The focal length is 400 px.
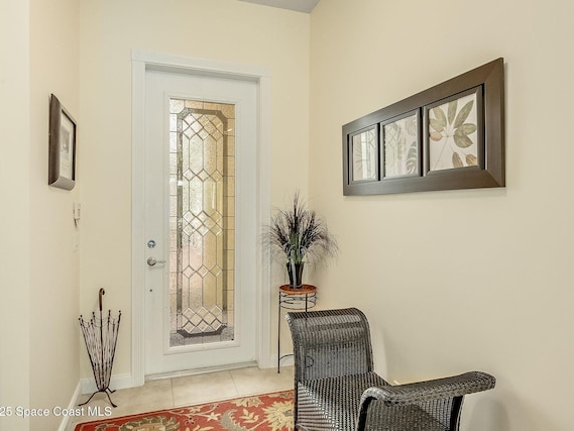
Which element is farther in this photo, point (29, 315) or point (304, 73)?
point (304, 73)

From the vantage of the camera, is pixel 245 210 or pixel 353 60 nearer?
pixel 353 60

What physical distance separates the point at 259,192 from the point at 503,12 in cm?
205

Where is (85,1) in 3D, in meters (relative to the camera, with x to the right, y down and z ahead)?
(-1.36, -1.45, 2.71)

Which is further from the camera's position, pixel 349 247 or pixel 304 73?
pixel 304 73

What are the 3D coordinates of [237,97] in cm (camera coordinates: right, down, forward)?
(-39, -93, 313)

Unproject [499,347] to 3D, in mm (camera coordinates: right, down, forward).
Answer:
(785, 487, 1438)

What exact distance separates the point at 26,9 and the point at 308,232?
199cm

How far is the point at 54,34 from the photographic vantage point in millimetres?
2086

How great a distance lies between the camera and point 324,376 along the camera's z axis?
202 cm

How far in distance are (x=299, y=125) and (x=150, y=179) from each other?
1225 mm

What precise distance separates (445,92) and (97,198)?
2.28 metres

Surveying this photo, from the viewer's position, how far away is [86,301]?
2.73 meters

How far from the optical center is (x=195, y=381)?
114 inches

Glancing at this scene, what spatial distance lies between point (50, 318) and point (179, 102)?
1724mm

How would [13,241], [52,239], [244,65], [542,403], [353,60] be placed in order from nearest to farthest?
[542,403]
[13,241]
[52,239]
[353,60]
[244,65]

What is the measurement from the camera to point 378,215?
224 cm

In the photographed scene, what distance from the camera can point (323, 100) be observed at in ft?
9.78

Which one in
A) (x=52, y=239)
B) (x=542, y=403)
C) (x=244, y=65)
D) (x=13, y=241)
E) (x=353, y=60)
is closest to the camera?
(x=542, y=403)

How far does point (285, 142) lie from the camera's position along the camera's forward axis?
318 centimetres

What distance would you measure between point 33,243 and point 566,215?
202 centimetres

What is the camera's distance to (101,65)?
2743mm

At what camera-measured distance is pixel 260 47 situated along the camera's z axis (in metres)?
3.11
